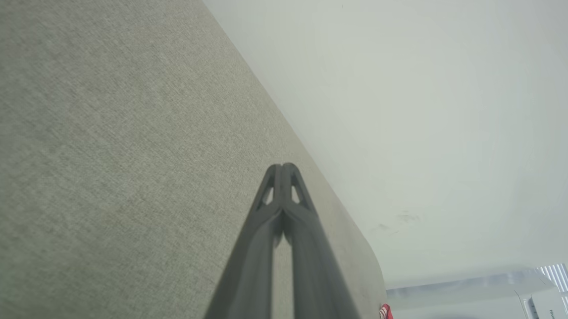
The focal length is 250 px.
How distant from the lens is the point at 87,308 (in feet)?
0.433

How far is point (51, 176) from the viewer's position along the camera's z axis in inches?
5.29

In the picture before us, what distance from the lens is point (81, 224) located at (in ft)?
0.458

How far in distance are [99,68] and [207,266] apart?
0.547ft

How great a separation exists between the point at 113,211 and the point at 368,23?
1.821ft

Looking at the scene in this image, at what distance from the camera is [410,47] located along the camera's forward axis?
525 mm

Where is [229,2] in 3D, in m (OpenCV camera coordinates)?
(-0.115, -0.333, 0.515)

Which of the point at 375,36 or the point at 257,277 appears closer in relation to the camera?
the point at 257,277

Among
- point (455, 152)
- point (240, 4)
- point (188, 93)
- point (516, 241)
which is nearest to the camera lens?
point (188, 93)

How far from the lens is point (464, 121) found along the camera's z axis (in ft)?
2.022

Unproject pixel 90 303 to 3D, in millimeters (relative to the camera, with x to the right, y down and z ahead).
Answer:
(-104, 78, 134)

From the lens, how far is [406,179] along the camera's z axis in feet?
2.467

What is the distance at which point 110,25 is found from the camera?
0.644 ft

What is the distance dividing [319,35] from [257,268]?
56.4 cm

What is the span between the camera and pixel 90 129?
0.158 meters

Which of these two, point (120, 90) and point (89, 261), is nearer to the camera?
point (89, 261)

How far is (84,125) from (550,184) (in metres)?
1.101

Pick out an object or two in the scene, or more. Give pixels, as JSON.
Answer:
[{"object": "white washing machine", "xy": [503, 303]}]
